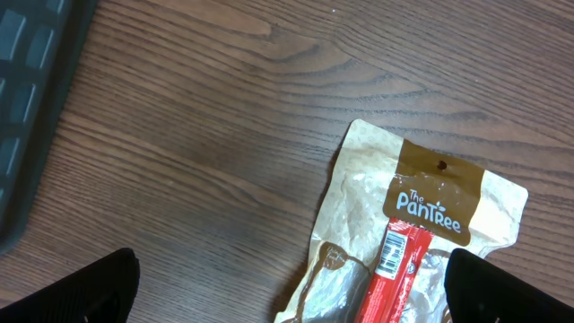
Q1. In this picture, how far from the camera is pixel (x=61, y=82)?
A1. 8.4 inches.

Q2. Can you tell me which is farther away, pixel (x=29, y=292) or pixel (x=39, y=55)?
A2. Pixel (x=29, y=292).

Q3. How far back from the lens is pixel (x=260, y=68)?
A3. 9.1 inches.

Q4. Depth to pixel (x=262, y=144), please.
A4. 9.2 inches.

